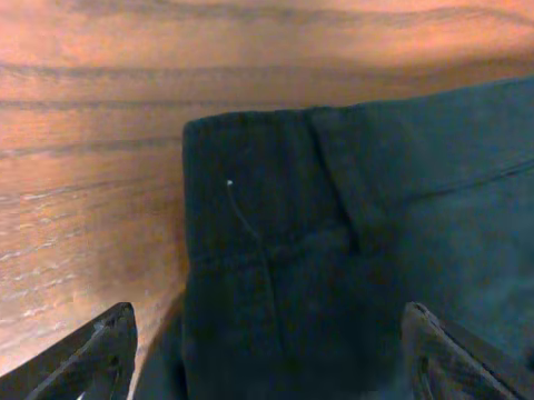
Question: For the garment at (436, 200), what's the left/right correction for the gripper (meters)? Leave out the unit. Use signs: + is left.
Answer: -0.080

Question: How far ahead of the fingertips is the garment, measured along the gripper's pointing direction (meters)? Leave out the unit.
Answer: 0.084

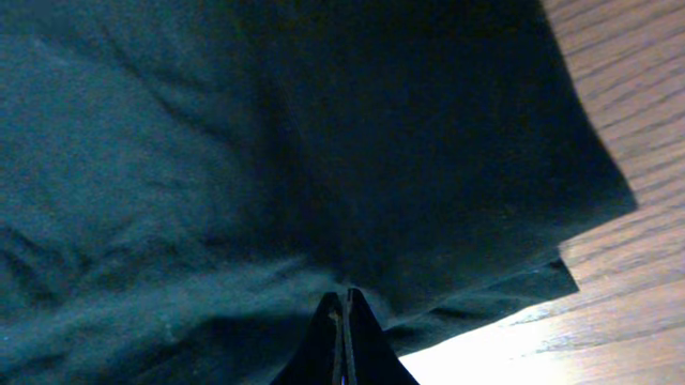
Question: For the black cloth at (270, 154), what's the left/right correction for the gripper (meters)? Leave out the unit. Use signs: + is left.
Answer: 0.020

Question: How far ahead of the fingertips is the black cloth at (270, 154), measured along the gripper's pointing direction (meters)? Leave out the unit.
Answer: 0.024

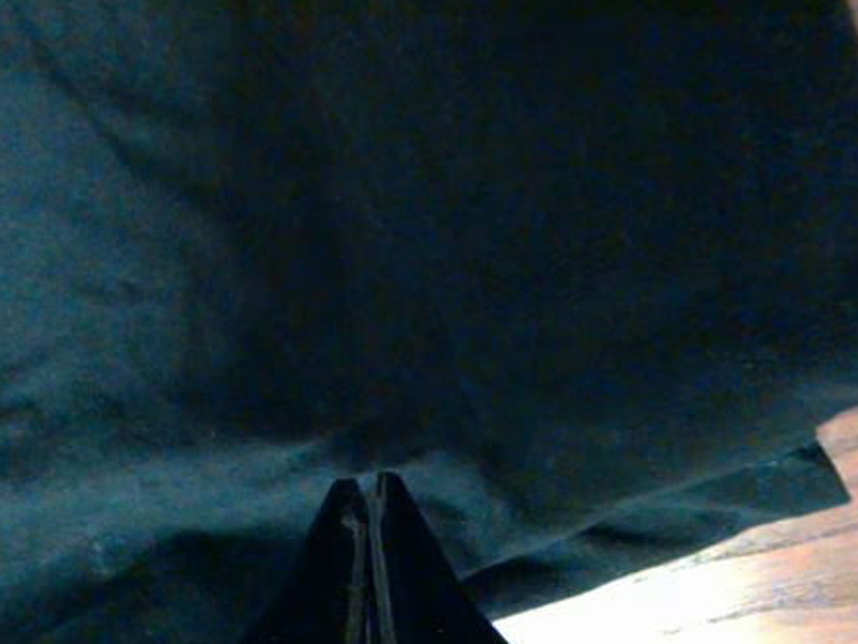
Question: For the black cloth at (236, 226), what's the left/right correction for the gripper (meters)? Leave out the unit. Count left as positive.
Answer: 0.020

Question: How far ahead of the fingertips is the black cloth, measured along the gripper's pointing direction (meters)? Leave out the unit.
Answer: 0.024

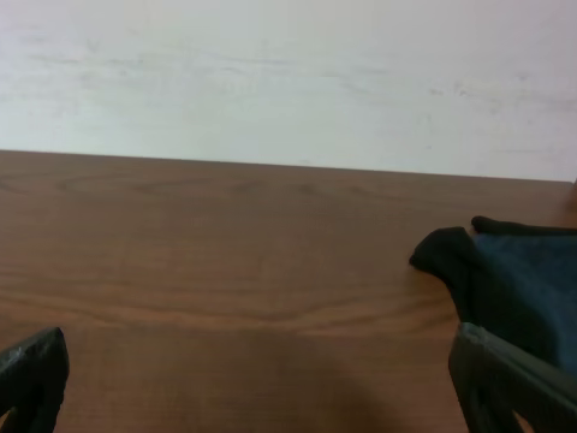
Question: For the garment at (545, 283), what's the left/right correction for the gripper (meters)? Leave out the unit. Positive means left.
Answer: -0.247

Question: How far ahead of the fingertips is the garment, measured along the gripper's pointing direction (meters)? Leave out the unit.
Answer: 0.206

